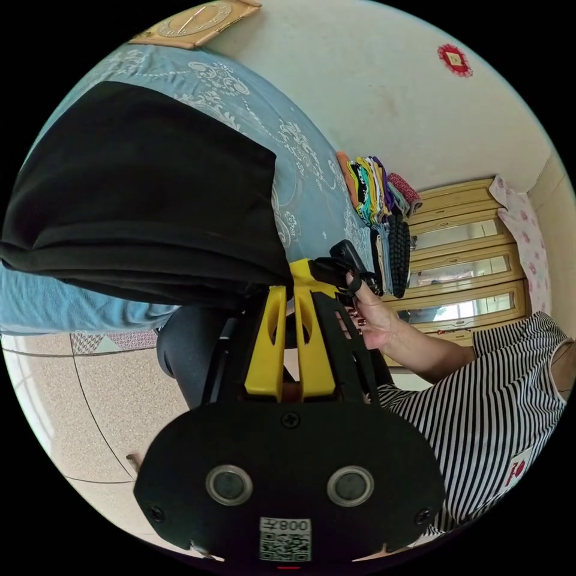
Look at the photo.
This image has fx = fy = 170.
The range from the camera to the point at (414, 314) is 158.6 centimetres.
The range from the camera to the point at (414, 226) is 140.4 centimetres.
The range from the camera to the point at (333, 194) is 65.8 centimetres.
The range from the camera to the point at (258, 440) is 4.1 centimetres.
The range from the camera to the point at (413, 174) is 109.2 centimetres.
